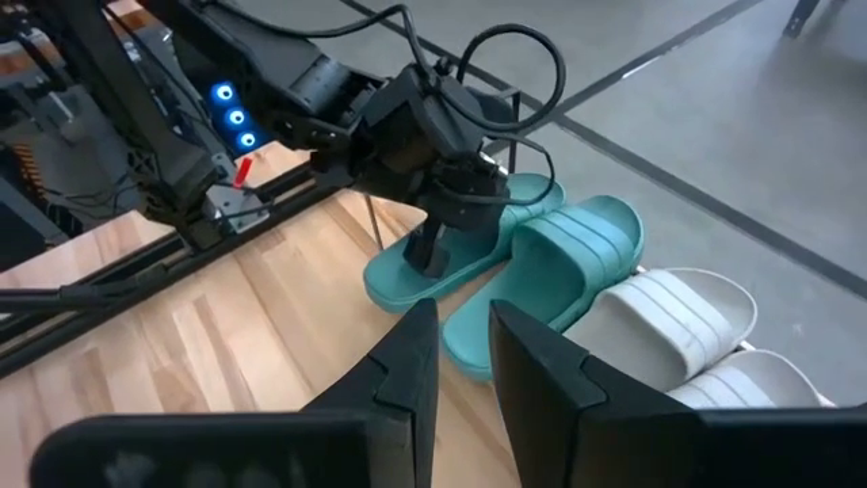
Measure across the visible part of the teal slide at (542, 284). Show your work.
True size ≈ 9.6 cm
Endpoints: (512, 249), (575, 322)
Apparent size = √((575 - 512)² + (322 - 249)²) = 96 px
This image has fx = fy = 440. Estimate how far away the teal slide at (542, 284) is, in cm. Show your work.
Depth = focal length · true size / apparent size = 440 · 9.6 / 96 = 44.0 cm
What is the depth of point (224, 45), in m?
0.322
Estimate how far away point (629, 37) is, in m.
2.608
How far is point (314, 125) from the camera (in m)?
0.332
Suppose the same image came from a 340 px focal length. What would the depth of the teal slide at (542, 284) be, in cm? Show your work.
Depth = focal length · true size / apparent size = 340 · 9.6 / 96 = 34.0 cm
